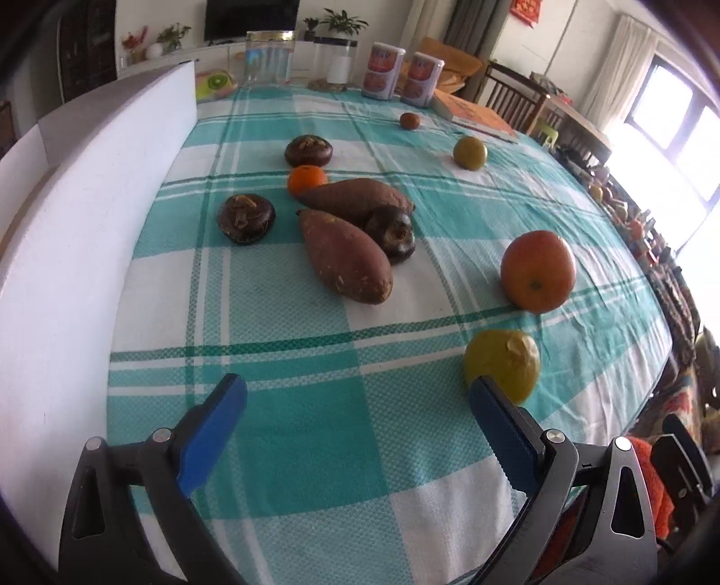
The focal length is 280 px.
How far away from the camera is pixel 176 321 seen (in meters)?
0.148

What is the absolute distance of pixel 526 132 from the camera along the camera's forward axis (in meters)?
1.493

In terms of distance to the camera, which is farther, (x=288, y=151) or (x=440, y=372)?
(x=288, y=151)

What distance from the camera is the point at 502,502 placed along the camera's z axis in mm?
122

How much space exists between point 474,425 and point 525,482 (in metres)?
0.095

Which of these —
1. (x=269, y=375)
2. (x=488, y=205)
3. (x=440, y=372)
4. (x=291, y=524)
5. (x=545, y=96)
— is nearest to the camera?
(x=291, y=524)

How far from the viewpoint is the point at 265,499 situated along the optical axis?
108 millimetres

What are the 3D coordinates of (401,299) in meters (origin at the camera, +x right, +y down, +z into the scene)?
(0.031, 0.001, 0.191)

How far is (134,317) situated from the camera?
14.1 centimetres

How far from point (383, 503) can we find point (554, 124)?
335.8 centimetres

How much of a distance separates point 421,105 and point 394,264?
1.534ft

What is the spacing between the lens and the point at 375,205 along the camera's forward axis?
0.644 feet

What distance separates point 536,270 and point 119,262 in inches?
11.93

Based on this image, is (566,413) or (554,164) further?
(554,164)

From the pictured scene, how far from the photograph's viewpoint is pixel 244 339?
15.4cm

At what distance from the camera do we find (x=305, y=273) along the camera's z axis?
0.188 meters

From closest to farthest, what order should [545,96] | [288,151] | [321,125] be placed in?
1. [288,151]
2. [321,125]
3. [545,96]

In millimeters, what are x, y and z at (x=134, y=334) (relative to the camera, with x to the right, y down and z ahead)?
(-142, 23, 135)

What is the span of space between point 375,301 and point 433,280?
2.76 inches

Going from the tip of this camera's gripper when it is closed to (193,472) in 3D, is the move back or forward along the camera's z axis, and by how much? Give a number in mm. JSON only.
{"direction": "back", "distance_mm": 71}

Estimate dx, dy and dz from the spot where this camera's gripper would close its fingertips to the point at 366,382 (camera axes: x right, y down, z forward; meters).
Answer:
(0.006, 0.014, 0.023)

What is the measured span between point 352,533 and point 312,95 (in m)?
0.568

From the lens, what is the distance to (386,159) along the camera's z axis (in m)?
0.296

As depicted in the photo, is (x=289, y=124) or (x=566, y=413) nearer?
(x=566, y=413)

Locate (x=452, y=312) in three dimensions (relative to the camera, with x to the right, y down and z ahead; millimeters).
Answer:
(70, 10, 194)

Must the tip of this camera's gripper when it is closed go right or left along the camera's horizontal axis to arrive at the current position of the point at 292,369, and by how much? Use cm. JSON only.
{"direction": "left", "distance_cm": 3.6}

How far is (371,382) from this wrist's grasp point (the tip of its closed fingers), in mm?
28
